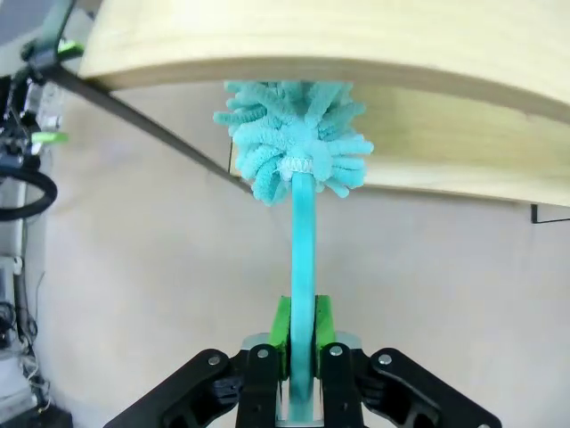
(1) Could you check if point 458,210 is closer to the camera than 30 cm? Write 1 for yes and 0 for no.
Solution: 0
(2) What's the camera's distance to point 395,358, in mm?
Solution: about 96 mm
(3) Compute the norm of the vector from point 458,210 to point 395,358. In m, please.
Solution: about 0.332 m
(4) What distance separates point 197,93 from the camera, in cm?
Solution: about 45.1 cm
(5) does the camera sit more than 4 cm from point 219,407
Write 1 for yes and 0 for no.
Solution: 1
